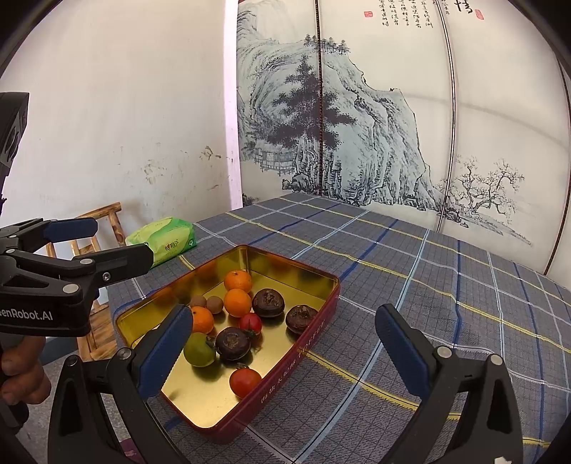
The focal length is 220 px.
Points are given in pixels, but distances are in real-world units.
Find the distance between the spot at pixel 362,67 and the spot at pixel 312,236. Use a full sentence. Measured point to point, the spot at pixel 362,67 and the spot at pixel 312,236 are 65.0 cm apart.
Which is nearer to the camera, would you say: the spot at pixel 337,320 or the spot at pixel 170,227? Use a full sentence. In this photo, of the spot at pixel 337,320 and the spot at pixel 170,227, the one closer to the camera is the spot at pixel 337,320.
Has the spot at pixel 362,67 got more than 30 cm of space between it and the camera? Yes.
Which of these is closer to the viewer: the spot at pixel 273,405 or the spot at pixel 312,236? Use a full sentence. Comparing how far the spot at pixel 273,405 and the spot at pixel 312,236 are from the camera, the nearer is the spot at pixel 273,405.
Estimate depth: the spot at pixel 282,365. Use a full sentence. The spot at pixel 282,365 lies at roughly 16.8 cm from the camera.
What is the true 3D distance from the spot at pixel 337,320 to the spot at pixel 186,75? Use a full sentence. The spot at pixel 337,320 and the spot at pixel 186,75 sit about 119.6 cm from each other.
